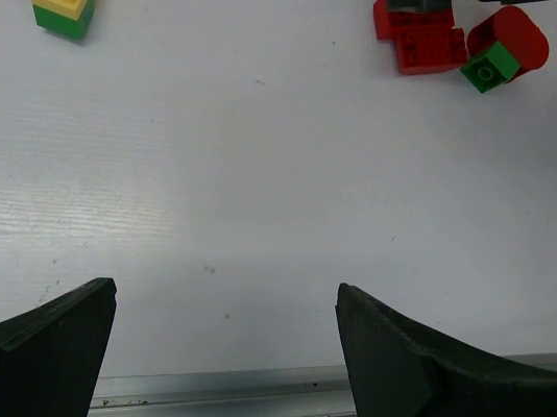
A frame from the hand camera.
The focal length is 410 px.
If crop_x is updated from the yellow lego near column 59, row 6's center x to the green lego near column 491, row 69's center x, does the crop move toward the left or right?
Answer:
right
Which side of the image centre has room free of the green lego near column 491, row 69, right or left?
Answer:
left
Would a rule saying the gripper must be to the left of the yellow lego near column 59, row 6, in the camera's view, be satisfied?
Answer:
no
